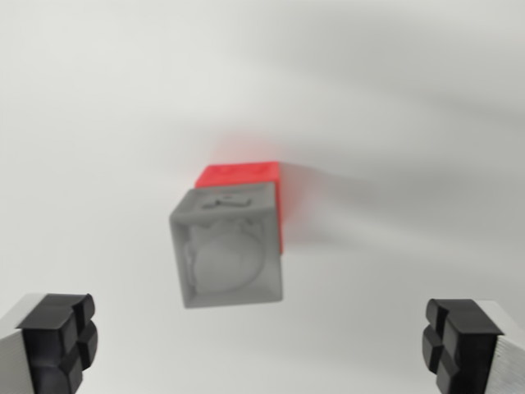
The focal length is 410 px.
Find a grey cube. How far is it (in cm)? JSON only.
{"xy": [225, 226], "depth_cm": 21.2}
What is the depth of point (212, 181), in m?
0.27
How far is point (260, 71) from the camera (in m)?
0.29
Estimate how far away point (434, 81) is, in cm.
29.1
